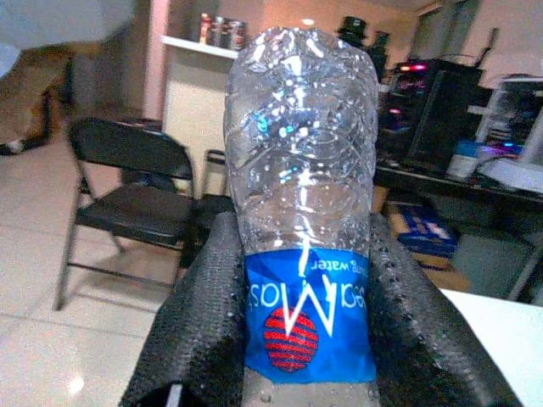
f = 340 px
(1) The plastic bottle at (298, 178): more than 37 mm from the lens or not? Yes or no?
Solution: yes
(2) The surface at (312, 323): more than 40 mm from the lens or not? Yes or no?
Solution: yes
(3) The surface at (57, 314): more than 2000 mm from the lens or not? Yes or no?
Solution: no
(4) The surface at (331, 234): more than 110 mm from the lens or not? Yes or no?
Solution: no
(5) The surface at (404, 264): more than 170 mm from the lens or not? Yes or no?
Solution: no
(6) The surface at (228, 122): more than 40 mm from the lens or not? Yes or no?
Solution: yes
